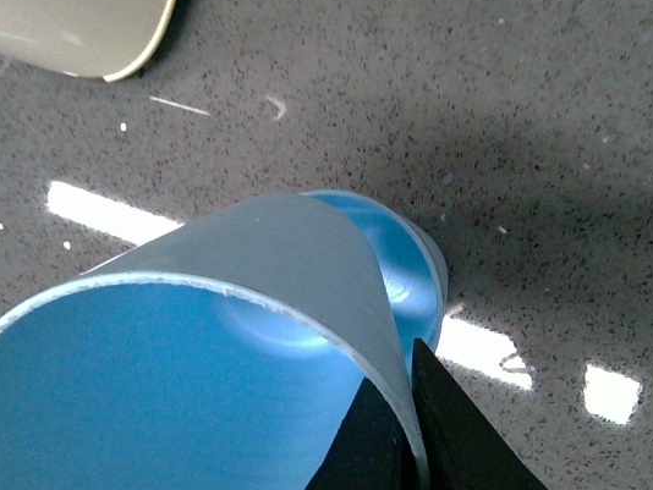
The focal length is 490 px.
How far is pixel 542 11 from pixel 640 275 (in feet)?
0.402

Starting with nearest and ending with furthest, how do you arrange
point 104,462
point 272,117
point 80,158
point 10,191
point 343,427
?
point 343,427
point 104,462
point 272,117
point 80,158
point 10,191

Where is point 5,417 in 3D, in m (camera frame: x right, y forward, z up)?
(-0.055, 0.085, -0.029)

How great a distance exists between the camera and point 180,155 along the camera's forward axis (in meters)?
0.284

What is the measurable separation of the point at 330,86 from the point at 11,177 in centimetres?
23.7

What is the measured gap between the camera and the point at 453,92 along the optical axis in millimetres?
225

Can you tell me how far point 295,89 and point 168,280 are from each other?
20.8cm

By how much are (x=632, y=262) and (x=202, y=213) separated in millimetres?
217

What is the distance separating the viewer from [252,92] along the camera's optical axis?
0.869 ft

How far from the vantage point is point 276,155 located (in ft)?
0.857

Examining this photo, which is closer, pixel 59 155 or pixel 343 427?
pixel 343 427

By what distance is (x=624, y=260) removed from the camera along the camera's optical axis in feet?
0.658

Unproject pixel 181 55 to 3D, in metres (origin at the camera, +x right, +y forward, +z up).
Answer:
(-0.083, 0.281, 0.109)

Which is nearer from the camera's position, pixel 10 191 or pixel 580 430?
pixel 580 430

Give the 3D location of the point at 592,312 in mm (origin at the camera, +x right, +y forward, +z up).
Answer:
(116, 206, -29)

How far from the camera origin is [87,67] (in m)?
0.276

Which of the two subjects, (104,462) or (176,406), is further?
(176,406)

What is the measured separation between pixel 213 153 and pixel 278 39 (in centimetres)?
7.1

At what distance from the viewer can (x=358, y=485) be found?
0.204 feet

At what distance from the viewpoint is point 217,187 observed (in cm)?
27.6

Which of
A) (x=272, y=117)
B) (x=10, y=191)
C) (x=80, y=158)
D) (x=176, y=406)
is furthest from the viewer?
(x=10, y=191)

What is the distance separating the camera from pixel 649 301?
198 mm

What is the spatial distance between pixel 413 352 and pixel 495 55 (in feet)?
0.570
